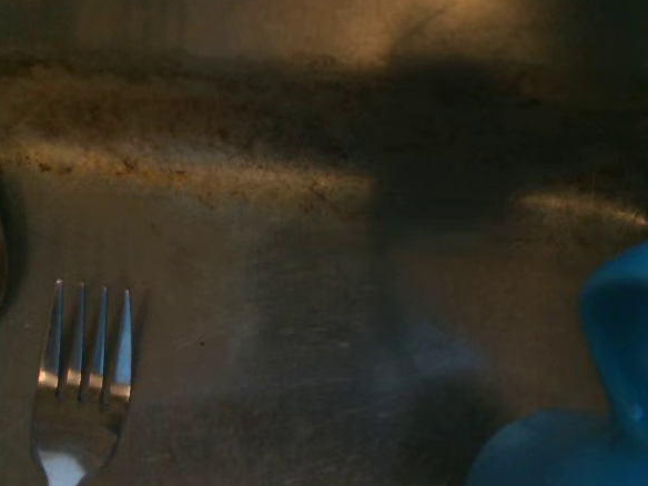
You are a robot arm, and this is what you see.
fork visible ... Yes.
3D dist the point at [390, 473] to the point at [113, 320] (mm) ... 100
